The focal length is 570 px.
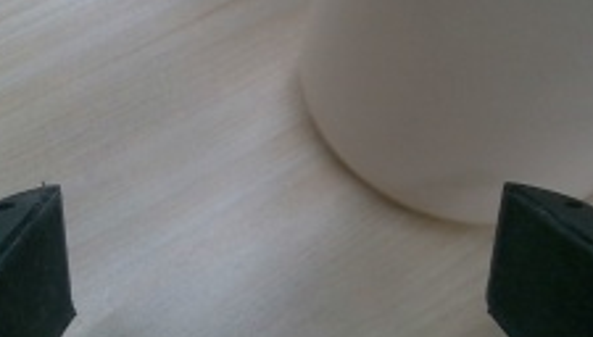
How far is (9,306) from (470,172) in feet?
0.31

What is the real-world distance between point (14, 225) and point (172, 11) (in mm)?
106

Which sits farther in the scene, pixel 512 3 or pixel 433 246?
pixel 433 246

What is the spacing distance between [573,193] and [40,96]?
127 millimetres

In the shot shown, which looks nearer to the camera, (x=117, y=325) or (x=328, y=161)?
(x=117, y=325)

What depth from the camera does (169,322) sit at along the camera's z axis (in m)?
0.12

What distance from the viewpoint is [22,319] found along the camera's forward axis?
76 mm

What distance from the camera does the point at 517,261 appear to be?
94 mm

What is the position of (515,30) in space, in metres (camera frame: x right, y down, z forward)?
(0.034, -0.022, 0.095)

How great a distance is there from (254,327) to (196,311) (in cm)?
1.3

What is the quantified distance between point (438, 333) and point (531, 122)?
5.2 cm

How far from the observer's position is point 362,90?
0.413ft

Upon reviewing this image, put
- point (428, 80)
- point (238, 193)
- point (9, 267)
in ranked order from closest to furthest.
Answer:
point (9, 267)
point (428, 80)
point (238, 193)

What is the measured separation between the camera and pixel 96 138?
5.60 inches

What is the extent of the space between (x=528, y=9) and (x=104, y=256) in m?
0.10

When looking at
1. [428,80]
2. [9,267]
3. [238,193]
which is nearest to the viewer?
[9,267]

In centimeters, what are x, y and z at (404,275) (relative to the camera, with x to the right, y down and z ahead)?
(2.5, 2.5, 13.9)

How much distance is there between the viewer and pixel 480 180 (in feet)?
0.42

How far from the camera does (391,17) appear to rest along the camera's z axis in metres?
0.11

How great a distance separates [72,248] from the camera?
12.7 cm

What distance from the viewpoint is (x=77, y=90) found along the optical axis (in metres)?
0.15

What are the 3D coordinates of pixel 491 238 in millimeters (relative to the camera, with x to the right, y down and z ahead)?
(48, 17, 148)

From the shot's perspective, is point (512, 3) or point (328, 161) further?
point (328, 161)
